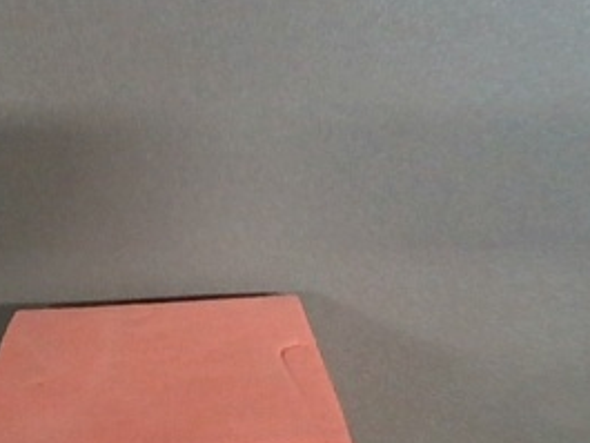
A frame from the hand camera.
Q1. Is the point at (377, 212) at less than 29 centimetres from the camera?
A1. yes

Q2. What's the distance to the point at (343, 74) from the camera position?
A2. approx. 18.1 centimetres

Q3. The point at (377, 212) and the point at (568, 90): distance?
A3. approx. 4.8 centimetres

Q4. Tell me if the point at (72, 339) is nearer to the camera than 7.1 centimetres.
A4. no

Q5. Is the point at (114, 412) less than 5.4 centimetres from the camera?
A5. no

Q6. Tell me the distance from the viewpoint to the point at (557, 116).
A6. approx. 18.7 centimetres

